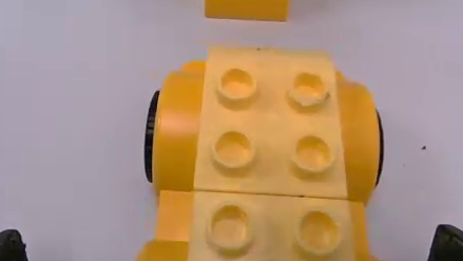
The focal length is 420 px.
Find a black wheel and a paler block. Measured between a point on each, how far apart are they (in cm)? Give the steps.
Black wheel: at (155, 97), depth ≈ 10.9 cm
Paler block: at (270, 129), depth ≈ 9.1 cm
Offset in the image plane ≈ 2.9 cm
Depth offset = 10.9 − 9.1 = 1.8 cm
Straight-line distance = √(offset in the image plane² + depth offset²) = √(2.9² + 1.8²) = 3.4 cm
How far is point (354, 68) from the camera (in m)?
0.149
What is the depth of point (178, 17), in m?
0.161
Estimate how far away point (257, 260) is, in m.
0.076
